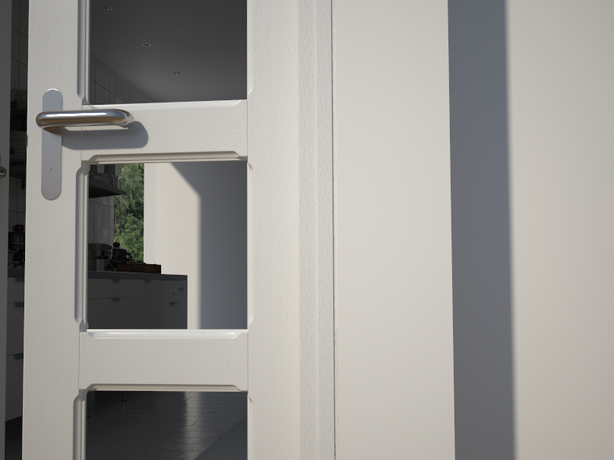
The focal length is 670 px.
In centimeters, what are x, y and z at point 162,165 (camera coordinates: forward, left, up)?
(676, 143, 64)

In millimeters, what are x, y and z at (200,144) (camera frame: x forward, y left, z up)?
(1298, 202, 163)

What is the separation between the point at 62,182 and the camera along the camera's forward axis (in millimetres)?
1332

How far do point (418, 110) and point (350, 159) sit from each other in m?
0.15

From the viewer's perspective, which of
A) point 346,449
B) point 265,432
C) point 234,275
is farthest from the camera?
point 234,275

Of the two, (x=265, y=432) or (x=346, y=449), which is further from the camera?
(x=265, y=432)

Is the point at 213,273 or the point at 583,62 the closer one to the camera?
the point at 583,62

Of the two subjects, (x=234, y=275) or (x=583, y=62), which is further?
(x=234, y=275)

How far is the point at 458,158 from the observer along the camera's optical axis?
4.53 feet

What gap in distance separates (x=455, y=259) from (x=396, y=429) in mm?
385

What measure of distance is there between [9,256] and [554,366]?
9.20 feet

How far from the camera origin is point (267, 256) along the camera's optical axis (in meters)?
1.26

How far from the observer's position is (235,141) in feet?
4.23

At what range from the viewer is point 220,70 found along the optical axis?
5.80 metres

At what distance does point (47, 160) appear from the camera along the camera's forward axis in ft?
4.39

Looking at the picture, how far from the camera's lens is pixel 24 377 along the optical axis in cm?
131

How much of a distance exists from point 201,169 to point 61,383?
5506mm

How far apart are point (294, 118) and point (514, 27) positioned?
51cm

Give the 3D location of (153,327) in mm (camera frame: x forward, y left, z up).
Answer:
(4806, 1091, -694)

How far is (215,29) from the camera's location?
4.87m

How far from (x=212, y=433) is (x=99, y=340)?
225cm

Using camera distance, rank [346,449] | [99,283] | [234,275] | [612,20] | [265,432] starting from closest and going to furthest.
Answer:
[346,449] < [265,432] < [612,20] < [99,283] < [234,275]

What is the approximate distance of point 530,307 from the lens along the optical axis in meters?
1.34
